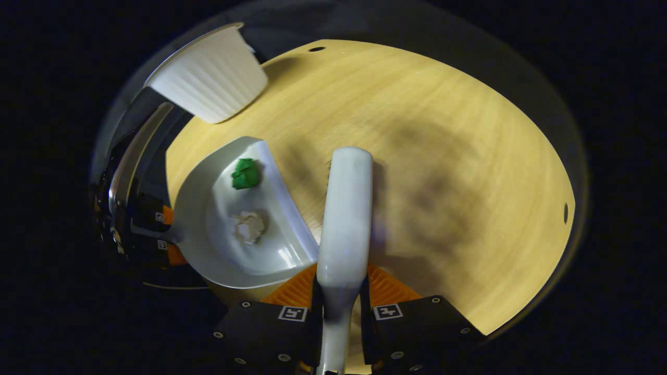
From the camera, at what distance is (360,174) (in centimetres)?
12.8

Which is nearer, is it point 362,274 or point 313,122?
point 362,274

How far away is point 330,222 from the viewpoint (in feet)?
0.380

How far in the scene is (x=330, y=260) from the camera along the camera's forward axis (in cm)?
10.7

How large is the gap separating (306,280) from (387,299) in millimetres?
58

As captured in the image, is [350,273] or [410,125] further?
[410,125]

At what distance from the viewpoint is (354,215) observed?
11.6 centimetres

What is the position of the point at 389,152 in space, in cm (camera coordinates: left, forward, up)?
(-6.3, 18.0, 5.1)

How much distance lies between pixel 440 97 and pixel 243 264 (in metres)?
0.400

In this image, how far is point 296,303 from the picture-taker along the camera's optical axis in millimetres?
75

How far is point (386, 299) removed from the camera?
0.251ft

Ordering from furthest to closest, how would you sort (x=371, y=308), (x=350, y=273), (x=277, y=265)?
(x=277, y=265), (x=350, y=273), (x=371, y=308)

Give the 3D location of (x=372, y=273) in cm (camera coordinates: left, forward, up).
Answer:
(-2.9, 11.1, -7.1)

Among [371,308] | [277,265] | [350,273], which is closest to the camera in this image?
[371,308]

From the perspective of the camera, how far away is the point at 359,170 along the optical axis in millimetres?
128

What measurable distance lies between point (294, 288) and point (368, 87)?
11.17 inches

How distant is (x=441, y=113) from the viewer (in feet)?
0.584

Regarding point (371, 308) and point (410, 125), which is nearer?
point (371, 308)

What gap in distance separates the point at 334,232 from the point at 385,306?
2.57 inches

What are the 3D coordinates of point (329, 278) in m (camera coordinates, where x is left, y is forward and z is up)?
(0.004, 0.102, -0.070)

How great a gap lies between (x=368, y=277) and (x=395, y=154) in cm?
14.8

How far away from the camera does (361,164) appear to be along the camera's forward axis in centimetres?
13.0

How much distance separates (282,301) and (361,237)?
73 mm
